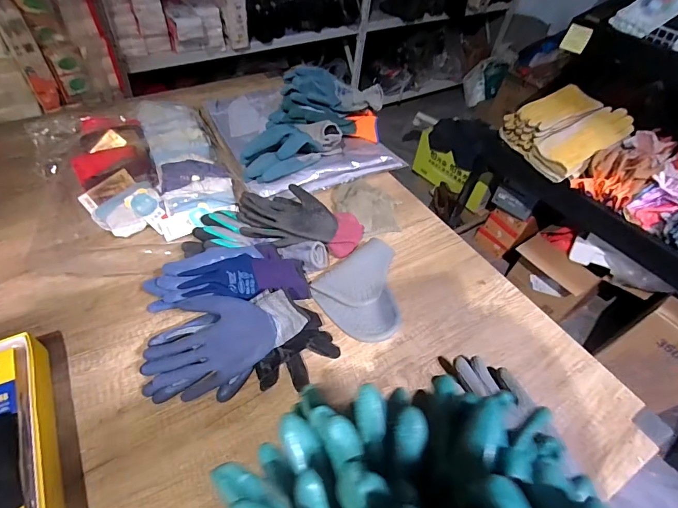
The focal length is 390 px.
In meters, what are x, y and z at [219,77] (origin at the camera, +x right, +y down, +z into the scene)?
(-0.761, -1.112, 2.391)

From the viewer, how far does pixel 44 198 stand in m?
0.677

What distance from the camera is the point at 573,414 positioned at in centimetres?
55.2

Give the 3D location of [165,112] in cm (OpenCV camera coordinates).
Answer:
(-39.9, -32.4, 85.8)

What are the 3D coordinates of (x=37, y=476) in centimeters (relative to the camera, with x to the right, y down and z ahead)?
(-31.0, 22.9, 37.6)

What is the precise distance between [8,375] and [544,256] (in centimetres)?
170.2

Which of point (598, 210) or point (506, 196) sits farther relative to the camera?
point (506, 196)

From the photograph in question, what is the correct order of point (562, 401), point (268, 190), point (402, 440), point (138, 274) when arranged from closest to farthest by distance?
point (402, 440) → point (562, 401) → point (138, 274) → point (268, 190)

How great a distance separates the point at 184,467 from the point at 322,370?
209mm

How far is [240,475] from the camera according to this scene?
231mm

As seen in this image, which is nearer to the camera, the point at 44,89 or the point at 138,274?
the point at 138,274

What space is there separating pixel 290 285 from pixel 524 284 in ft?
5.011

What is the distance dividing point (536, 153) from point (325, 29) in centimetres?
162.0

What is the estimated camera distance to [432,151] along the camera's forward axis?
2.257 m

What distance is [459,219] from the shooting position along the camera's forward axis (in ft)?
6.747

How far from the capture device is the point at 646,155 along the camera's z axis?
138.7 cm

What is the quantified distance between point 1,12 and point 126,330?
1.571m

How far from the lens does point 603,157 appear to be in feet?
4.643

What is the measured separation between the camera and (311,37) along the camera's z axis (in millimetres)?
2413

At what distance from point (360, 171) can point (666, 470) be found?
5.224 ft

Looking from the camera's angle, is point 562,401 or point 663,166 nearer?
point 562,401

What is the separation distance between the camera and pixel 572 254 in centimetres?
160.4

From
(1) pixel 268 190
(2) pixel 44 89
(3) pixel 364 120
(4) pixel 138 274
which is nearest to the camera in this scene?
(4) pixel 138 274
